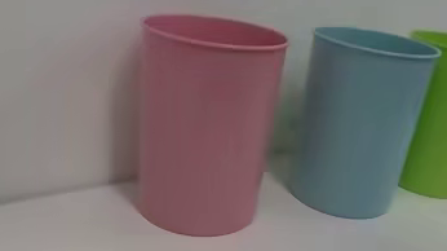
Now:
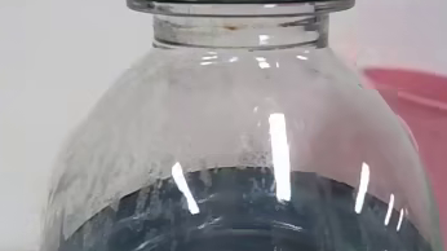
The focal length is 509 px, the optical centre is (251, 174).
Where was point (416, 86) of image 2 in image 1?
[193, 29]
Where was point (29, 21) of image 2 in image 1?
out of view
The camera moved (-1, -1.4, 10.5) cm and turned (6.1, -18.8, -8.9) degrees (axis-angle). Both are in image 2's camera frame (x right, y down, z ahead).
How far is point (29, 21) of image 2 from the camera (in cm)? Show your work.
Match in image 1: out of view, so can't triangulate
Estimated depth: about 41.7 cm
